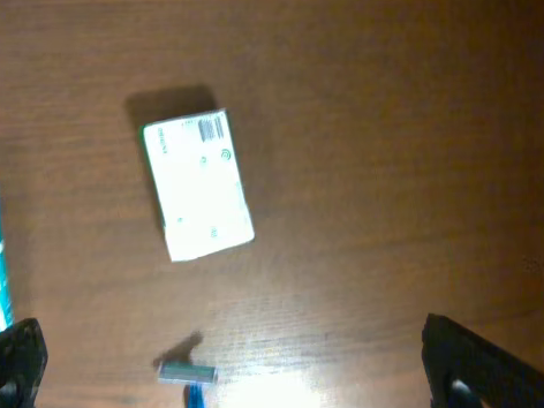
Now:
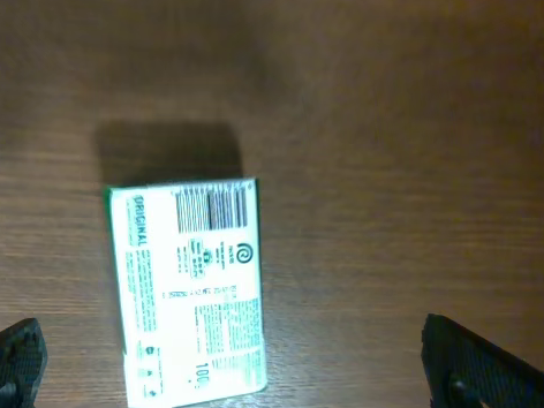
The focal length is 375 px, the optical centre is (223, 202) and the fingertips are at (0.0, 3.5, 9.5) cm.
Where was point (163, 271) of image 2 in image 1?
[180, 169]
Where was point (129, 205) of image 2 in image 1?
[155, 135]
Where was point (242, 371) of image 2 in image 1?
[238, 227]
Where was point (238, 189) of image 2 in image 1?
[215, 117]
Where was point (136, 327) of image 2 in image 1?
[169, 207]
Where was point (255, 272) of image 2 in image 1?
[234, 165]
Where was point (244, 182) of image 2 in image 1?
[218, 113]
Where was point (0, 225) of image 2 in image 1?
[78, 166]
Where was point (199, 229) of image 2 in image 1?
[197, 142]
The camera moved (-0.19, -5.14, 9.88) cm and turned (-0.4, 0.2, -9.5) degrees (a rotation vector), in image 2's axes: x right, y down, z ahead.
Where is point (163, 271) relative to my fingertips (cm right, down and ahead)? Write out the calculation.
Match in image 1: (180, 169)
Lens distortion: small
With the camera's turn undone = (180, 169) rotated by (0.4, -0.2, 9.5) degrees = (185, 160)
Disparity in y = 160 - 271 = -111 px
Pixels from centre = 160 - 202 = -42 px
Depth = (focal length · move down - pixels from centre · move ahead) / disparity = (375 · (-5.14) - (-42) · 9.88) / (-111) = (-1927.5 - (-414.96)) / (-111) = -1512.54 / (-111) = 13.6 cm
Right of the camera = (x - centre x) · depth / focal length = (163 - 223) · 13.6 / 375 = -2.2 cm
Down from the camera = (y - centre y) · depth / focal length = (271 - 202) · 13.6 / 375 = 2.5 cm
Offset = (right, down, depth) - fingertips = (-2.2, 2.5, 13.6) - (0.0, 3.5, 9.5) = (-2.2, -1.0, 4.1) cm
Between the fingers? no
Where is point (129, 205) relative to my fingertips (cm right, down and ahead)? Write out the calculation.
Match in image 1: (155, 135)
Lens distortion: small
With the camera's turn undone = (155, 135) rotated by (0.4, -0.2, 9.5) degrees = (166, 122)
Disparity in y = 122 - 205 = -83 px
Pixels from centre = 122 - 202 = -80 px
Depth = (focal length · move down - pixels from centre · move ahead) / disparity = (375 · (-5.14) - (-80) · 9.88) / (-83) = (-1927.5 - (-790.4)) / (-83) = -1137.1 / (-83) = 13.7 cm
Right of the camera = (x - centre x) · depth / focal length = (129 - 223) · 13.7 / 375 = -3.4 cm
Down from the camera = (y - centre y) · depth / focal length = (205 - 202) · 13.7 / 375 = 0.1 cm
Offset = (right, down, depth) - fingertips = (-3.4, 0.1, 13.7) - (0.0, 3.5, 9.5) = (-3.4, -3.4, 4.2) cm
Between the fingers? no
